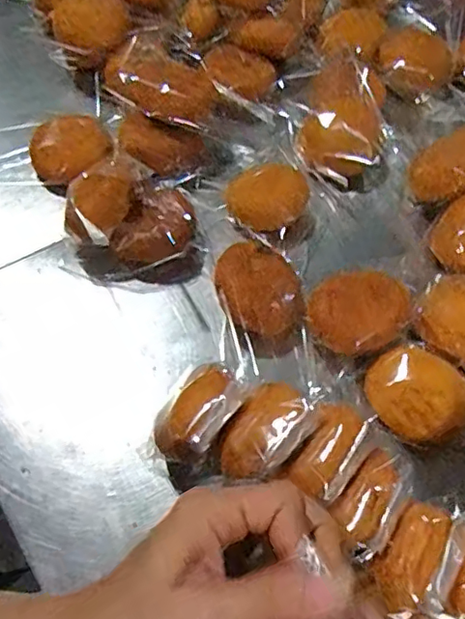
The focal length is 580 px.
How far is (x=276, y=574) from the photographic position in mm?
223

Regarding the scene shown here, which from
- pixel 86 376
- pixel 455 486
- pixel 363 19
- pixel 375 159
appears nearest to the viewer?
pixel 455 486

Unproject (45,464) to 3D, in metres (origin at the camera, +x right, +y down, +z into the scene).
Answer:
(-0.168, 0.140, 0.503)

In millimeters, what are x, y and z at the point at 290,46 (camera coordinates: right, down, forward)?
(72, -332, 761)

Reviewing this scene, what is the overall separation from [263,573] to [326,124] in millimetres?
538

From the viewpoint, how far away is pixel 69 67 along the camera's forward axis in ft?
2.499

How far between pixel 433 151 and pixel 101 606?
594 mm

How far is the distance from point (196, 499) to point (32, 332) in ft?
1.245

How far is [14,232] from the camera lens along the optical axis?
63.4 centimetres

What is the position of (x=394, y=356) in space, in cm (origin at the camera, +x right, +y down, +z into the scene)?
(14.6, 4.4, 53.0)

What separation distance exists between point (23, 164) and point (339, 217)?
0.369 meters

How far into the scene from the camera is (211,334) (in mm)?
578

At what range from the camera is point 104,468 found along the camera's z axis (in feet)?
1.638

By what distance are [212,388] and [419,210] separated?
0.354 meters

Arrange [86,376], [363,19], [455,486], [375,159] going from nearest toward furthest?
[455,486]
[86,376]
[375,159]
[363,19]

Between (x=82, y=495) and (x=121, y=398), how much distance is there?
9.6cm

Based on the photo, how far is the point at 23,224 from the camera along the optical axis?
0.638 m

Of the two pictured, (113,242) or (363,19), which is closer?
(113,242)

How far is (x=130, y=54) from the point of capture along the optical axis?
701mm

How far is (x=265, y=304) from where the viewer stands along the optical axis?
1.828ft

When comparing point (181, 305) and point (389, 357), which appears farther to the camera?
point (181, 305)

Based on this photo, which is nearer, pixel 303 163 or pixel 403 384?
pixel 403 384

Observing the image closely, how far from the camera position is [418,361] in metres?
0.516
